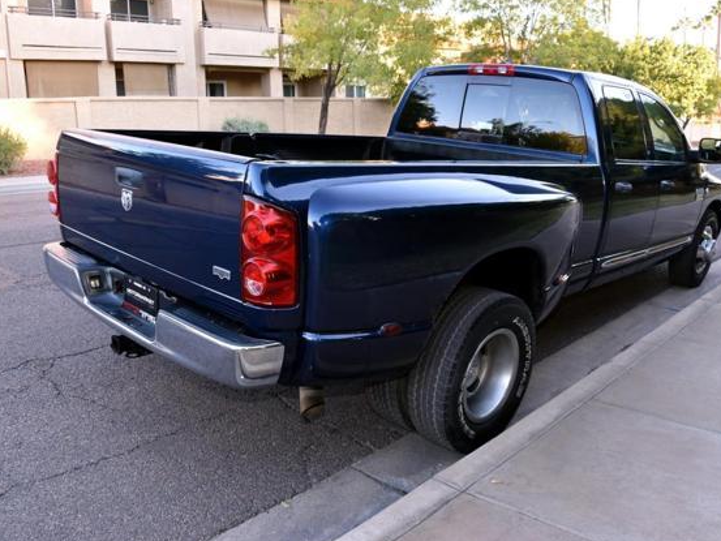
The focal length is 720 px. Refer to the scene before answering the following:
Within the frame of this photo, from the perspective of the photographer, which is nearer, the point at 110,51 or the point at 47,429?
the point at 47,429

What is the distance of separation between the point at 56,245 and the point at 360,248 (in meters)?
2.23

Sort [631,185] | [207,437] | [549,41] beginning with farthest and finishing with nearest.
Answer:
[549,41] → [631,185] → [207,437]

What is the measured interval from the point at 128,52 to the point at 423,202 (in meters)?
29.5

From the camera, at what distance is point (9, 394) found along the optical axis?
4.35 m

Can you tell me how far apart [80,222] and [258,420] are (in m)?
1.50

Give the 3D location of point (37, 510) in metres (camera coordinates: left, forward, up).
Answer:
(1.42, 3.21, -1.06)

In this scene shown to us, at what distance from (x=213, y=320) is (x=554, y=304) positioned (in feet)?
7.37

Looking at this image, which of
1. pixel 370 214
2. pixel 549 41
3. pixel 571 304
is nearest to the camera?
pixel 370 214

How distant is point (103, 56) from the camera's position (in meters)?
29.0

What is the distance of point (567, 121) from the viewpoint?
4.93 meters

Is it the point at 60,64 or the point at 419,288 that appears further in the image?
the point at 60,64

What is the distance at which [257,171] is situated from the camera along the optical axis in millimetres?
2799

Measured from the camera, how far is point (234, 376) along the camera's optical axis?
289 cm

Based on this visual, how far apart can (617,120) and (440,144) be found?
4.29 feet

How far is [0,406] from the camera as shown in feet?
13.7

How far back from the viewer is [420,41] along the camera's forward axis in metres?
26.2

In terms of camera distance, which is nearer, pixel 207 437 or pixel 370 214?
pixel 370 214

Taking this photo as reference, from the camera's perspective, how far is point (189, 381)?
4.56 metres

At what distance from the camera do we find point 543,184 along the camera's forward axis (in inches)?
158

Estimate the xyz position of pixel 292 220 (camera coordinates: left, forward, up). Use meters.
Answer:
(0.26, 2.79, 0.19)

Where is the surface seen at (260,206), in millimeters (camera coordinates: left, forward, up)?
(388, 2791, 247)

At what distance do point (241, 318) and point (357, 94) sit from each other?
37.0 metres
